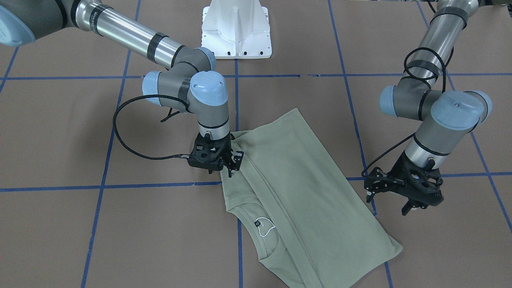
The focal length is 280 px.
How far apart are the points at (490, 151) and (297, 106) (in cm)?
66.0
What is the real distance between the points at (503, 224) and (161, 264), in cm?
98.6
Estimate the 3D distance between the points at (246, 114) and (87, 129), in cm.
51.3
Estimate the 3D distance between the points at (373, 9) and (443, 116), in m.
0.876
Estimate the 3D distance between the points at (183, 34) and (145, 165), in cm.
54.5
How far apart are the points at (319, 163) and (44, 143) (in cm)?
85.8
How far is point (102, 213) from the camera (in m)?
0.782
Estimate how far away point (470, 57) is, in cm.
109.7
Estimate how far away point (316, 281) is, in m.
0.716
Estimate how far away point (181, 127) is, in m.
0.904
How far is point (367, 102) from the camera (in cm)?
97.8
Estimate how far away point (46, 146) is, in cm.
85.2
